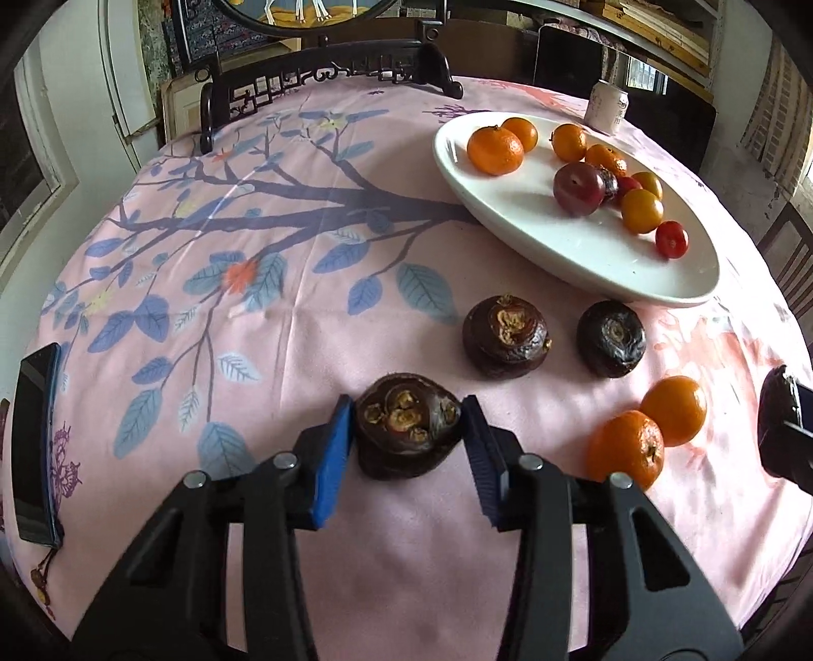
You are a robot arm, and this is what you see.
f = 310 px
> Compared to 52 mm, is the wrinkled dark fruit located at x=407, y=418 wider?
No
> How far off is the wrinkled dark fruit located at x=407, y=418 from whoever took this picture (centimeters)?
Approx. 10.5 cm
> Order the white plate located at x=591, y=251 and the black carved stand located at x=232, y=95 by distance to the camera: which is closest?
The white plate
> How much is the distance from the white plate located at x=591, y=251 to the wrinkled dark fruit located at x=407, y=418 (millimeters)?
Approx. 164 mm
